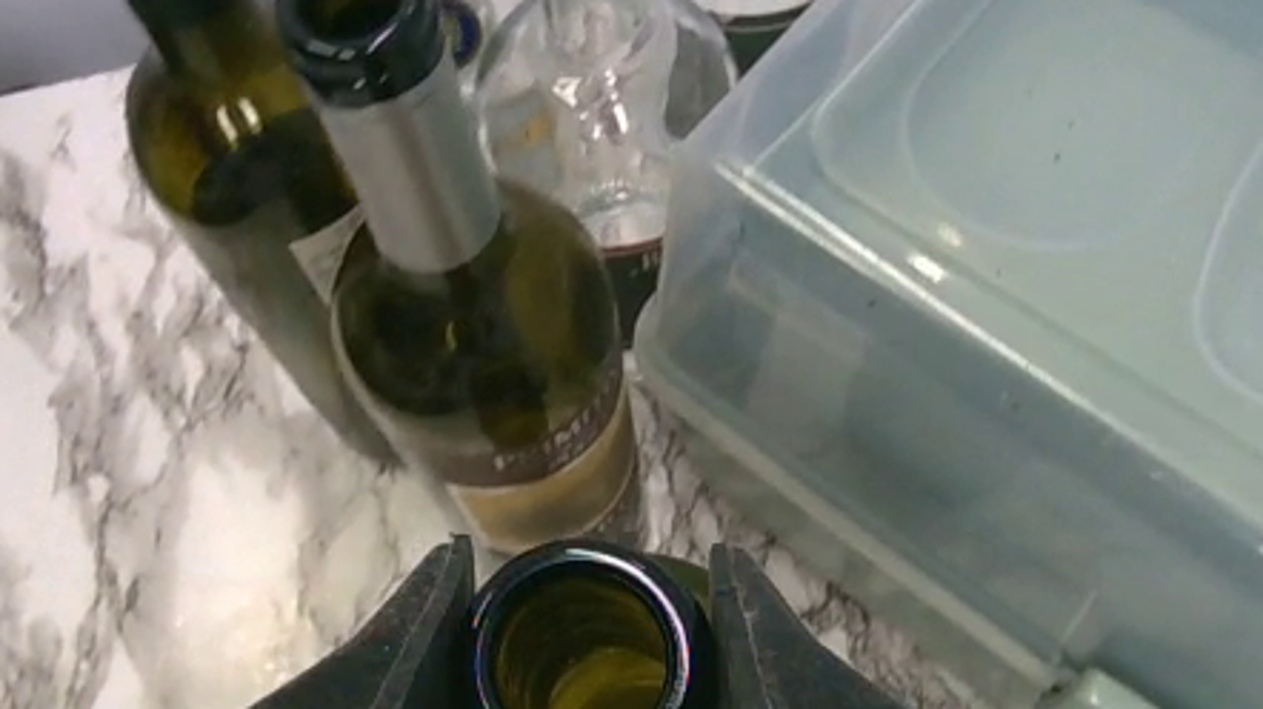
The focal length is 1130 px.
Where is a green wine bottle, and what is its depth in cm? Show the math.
Location: (478, 338)
Endpoints: (343, 269), (579, 226)
Span in pixels = sqrt((579 - 343)^2 + (269 - 226)^2) = 240 px
Real span ≈ 5.9 cm
Distance = focal length * real span / span in pixels = 1130 * 5.9 / 240 = 27.8 cm
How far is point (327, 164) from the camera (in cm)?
30.3
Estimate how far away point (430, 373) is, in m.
0.271
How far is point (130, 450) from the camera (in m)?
0.483
